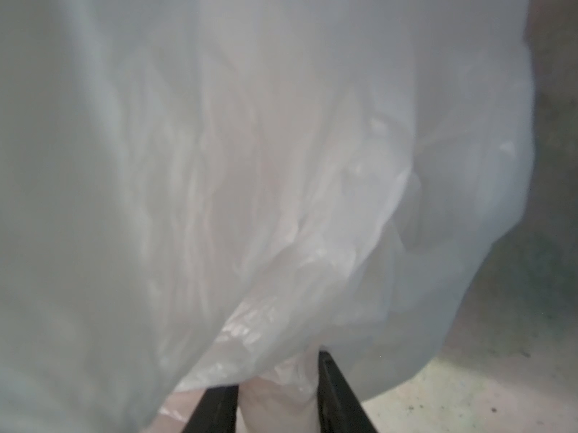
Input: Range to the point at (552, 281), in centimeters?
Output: ~10.2 cm
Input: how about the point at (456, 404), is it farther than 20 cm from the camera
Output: no
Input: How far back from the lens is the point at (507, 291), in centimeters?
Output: ~10.6 cm
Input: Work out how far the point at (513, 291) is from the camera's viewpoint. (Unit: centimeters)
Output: ~10.5 cm
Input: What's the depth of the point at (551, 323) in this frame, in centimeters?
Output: ~10.3 cm
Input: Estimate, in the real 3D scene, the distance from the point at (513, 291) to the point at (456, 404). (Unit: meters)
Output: ~0.056 m
